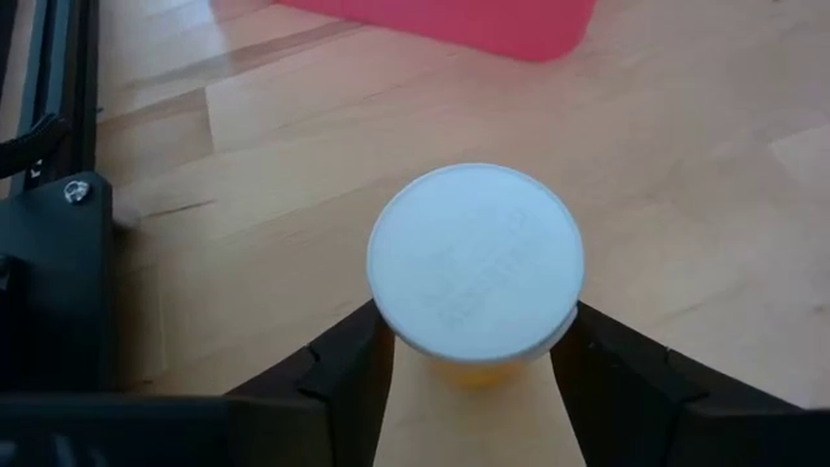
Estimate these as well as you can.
Any idea how wide the upright pill bottle is? No need to be exact. -> 42 mm
Tell me the distance from the camera to the upright pill bottle. No need to be exact. -> 80 mm
